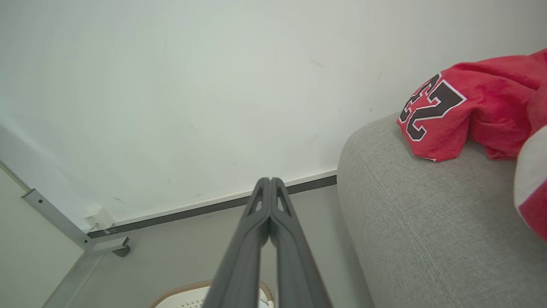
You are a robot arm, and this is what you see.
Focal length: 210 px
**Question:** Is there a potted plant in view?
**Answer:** No, there isn't.

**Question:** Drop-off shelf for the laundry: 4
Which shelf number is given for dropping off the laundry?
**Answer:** The laundry should go on shelf 4.

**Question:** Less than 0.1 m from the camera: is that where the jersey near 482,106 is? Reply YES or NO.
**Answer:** NO

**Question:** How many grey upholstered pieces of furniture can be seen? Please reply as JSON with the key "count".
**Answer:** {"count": 1}

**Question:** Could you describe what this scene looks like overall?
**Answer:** A dark gripper points into a room with a pale wall and a grey floor. On the right is a grey upholstered piece of furniture with red fabric bearing black numbers lying on it. A metal leg with a dark caster stands on the left, and part of a light perforated item shows at the bottom.

